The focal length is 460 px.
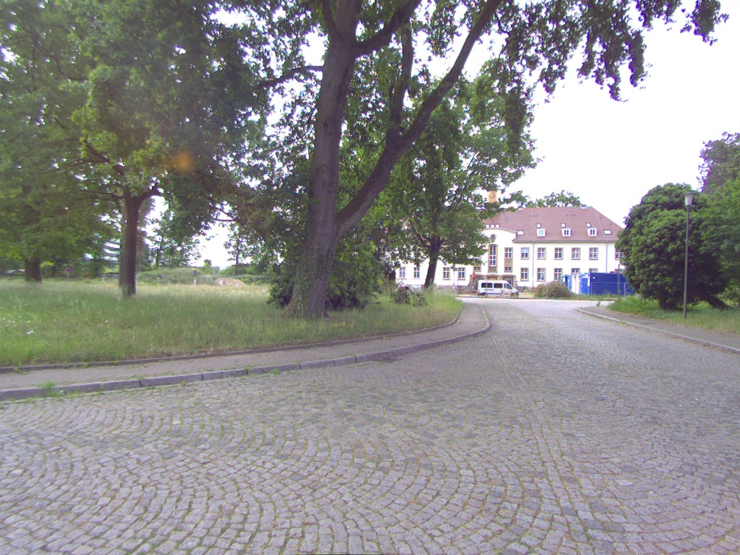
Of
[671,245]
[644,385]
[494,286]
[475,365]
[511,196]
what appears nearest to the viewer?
[644,385]

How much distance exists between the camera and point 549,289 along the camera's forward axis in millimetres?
56982

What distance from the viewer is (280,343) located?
10.2 metres

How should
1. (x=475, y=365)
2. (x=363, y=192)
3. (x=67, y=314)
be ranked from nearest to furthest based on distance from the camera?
(x=475, y=365) → (x=67, y=314) → (x=363, y=192)

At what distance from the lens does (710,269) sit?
2374cm

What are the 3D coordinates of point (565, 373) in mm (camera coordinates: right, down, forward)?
(3412, 1614, 8186)

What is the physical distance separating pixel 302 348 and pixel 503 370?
4353mm

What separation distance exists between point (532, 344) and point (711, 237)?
1639 cm

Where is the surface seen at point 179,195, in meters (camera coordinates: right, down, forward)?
(-3.61, -1.49, 8.41)

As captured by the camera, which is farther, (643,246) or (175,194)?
(643,246)

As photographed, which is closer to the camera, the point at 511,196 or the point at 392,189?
the point at 392,189

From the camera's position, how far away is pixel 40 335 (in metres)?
9.05

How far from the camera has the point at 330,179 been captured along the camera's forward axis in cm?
1389

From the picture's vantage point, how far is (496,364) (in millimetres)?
9047

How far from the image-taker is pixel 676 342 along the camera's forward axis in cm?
1345

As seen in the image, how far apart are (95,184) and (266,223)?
12.7 metres

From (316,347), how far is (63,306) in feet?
32.8

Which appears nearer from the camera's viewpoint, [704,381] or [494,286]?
[704,381]

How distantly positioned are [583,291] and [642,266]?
3641 cm

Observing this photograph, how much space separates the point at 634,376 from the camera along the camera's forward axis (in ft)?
26.4

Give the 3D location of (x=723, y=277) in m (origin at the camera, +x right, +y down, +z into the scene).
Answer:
(18.22, 0.00, 24.62)

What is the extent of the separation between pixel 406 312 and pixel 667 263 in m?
14.2

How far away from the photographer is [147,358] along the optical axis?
26.9ft
